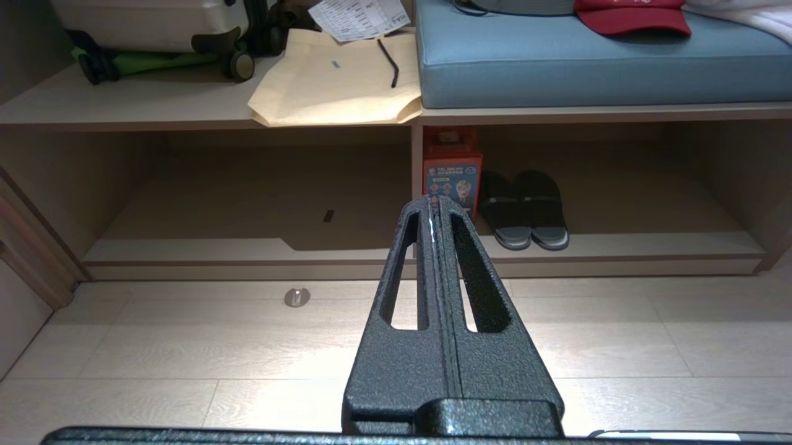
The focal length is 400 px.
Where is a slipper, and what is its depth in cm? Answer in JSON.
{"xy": [499, 203], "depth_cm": 99.9}
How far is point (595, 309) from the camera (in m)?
0.886
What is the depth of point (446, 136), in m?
0.926
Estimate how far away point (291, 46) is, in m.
0.911
